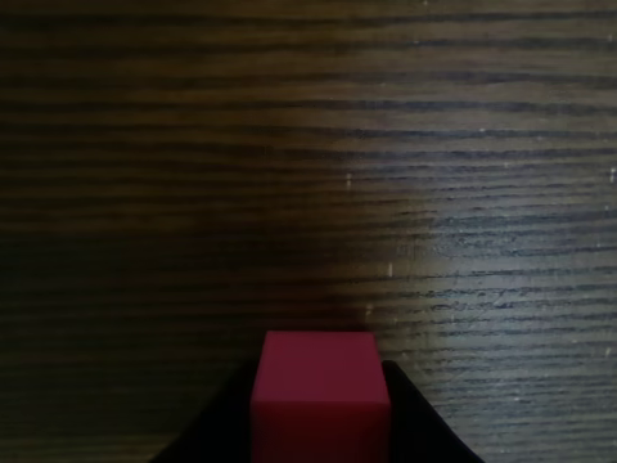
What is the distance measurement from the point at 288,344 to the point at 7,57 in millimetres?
85

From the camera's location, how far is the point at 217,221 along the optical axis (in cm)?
9.5

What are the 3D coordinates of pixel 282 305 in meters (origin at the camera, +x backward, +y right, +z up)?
(-0.099, -0.006, -0.018)

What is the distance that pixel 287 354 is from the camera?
0.088m

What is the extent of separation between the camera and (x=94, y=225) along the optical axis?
9.5cm

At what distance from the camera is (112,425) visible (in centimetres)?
10.6

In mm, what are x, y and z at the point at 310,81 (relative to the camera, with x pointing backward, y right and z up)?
(-88, 0, 32)

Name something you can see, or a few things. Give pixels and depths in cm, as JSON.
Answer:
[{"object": "red cube", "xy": [320, 394], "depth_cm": 7.5}]

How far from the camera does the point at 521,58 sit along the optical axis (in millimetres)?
87

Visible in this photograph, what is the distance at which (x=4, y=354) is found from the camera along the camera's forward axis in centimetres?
10.2

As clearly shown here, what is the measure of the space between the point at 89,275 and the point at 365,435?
7.2 centimetres

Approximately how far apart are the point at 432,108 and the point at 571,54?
3.1 centimetres

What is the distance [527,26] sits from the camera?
8.6cm

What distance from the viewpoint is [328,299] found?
99mm

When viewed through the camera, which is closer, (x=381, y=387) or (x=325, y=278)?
(x=381, y=387)

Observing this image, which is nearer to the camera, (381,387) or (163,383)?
(381,387)

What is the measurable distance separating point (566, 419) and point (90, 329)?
12.3cm
